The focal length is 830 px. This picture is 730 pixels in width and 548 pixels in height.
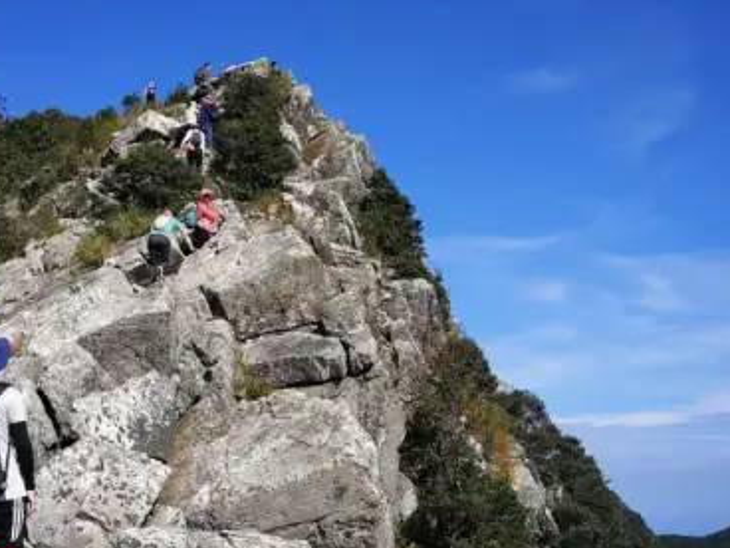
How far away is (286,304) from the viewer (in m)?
13.5

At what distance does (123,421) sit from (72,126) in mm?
18806

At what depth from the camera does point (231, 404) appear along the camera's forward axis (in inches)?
441

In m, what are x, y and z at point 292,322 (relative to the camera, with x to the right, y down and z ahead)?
(-1.19, 0.79, 13.43)

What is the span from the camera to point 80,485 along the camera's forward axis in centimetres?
872

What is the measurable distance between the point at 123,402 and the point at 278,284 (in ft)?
13.6

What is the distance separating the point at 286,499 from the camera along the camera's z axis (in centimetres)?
927

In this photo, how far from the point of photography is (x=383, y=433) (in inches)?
528

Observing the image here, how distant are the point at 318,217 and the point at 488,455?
6.22 metres

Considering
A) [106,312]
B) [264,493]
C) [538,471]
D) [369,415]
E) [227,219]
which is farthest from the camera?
[538,471]

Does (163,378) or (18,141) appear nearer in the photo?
(163,378)

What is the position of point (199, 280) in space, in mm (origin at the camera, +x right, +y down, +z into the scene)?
(-2719, 115, 13415)

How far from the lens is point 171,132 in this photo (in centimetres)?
2122

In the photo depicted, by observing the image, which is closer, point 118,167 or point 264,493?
point 264,493

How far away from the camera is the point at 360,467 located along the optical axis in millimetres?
9629

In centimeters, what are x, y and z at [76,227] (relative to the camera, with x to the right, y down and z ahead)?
(-622, -101, 1736)

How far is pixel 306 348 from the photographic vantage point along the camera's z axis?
12.8 m

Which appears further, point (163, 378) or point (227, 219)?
point (227, 219)

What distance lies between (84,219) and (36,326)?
22.9ft

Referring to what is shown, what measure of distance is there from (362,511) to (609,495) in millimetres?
24907

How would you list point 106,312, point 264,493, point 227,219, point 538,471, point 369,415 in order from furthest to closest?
point 538,471 > point 227,219 > point 369,415 > point 106,312 > point 264,493

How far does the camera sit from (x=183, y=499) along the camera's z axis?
9.18 metres

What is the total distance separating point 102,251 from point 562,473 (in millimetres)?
20534
